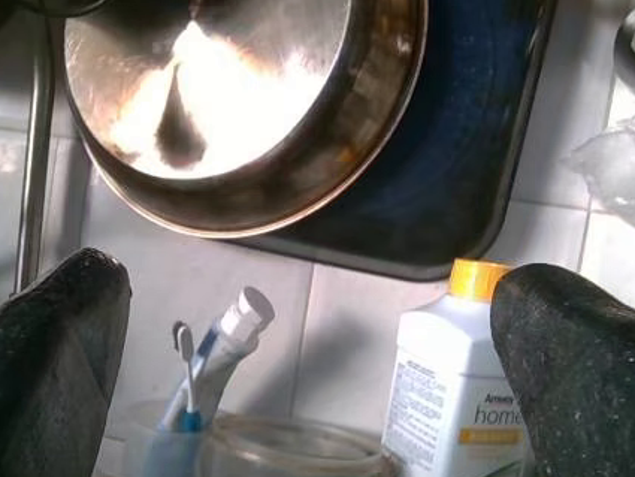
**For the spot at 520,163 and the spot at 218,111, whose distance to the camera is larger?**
spot at 520,163

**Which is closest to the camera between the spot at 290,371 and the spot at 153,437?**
spot at 153,437

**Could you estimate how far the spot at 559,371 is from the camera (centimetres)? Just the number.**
8.6

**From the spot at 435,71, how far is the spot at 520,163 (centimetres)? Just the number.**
10.8

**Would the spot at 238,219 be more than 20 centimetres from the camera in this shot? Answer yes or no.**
Yes.

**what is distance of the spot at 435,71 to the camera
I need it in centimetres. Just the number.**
39.7

